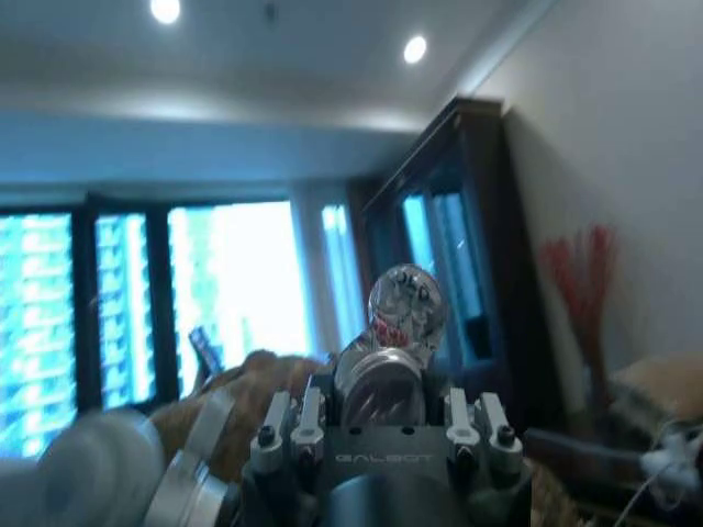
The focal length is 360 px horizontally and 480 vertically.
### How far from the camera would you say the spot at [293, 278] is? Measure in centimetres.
Around 300.6 cm.

